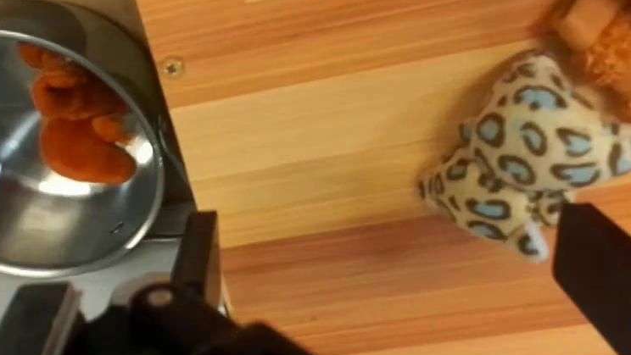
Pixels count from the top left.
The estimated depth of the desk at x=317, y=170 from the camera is 0.225 m.
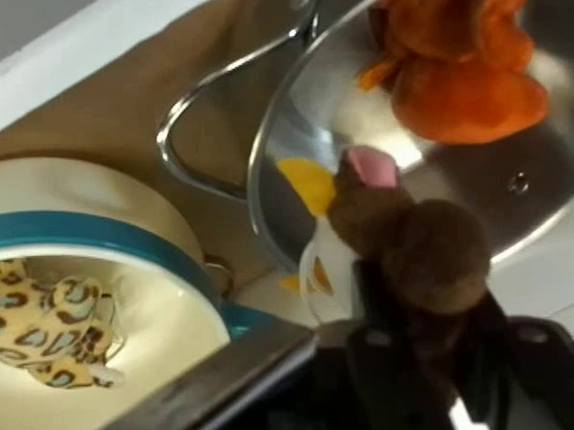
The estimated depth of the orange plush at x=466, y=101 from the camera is 0.215 m.
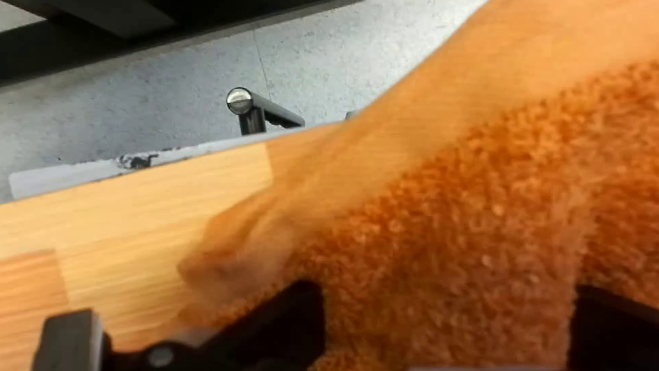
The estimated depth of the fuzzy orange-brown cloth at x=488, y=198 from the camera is 0.115 m.
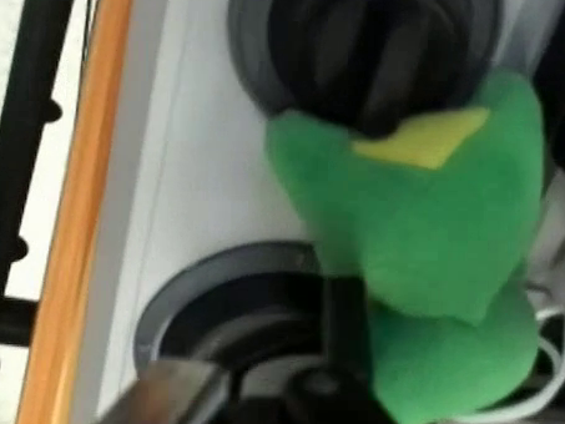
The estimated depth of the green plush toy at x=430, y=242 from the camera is 0.145 m.
